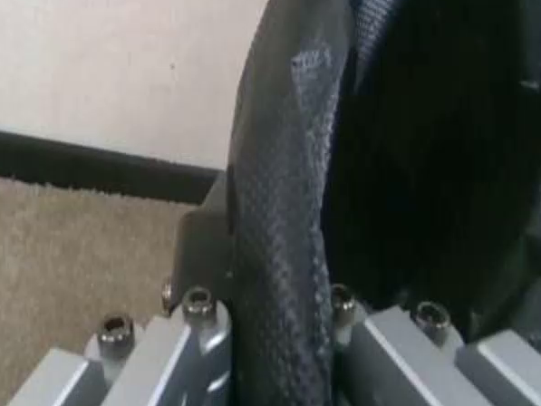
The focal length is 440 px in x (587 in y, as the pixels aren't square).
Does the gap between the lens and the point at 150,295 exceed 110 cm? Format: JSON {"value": false}
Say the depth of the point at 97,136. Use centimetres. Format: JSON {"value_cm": 52.6}
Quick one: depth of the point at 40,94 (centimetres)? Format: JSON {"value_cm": 46.9}
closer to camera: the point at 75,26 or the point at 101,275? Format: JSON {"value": "point at 75,26"}
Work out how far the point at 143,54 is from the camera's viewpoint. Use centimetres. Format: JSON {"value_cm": 47.3}
